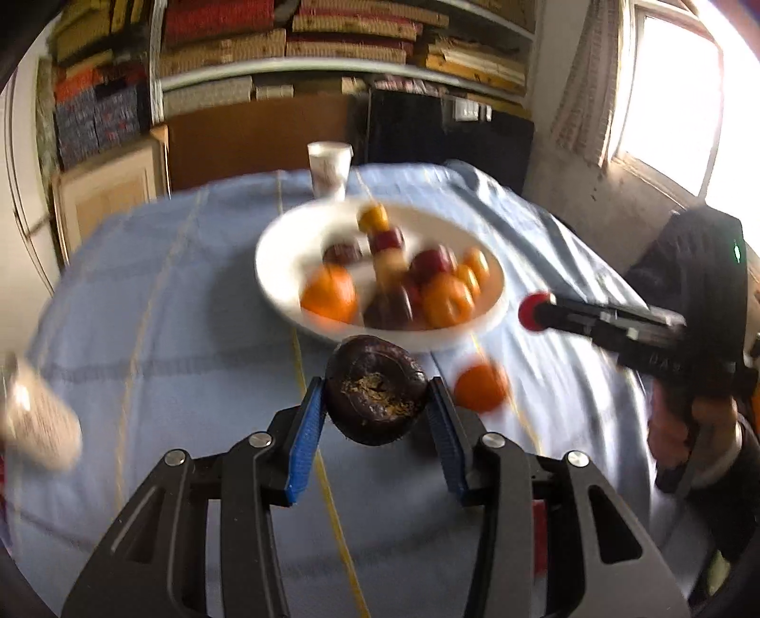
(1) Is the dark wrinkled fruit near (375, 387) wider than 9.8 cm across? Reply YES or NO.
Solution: NO
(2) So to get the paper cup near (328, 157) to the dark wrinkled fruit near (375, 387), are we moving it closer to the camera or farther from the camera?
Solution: closer
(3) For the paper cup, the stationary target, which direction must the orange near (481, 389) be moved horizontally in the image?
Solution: left
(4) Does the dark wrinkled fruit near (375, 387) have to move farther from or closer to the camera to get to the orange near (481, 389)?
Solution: farther
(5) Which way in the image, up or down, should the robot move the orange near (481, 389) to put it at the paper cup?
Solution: up
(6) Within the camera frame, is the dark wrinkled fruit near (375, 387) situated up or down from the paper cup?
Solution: down
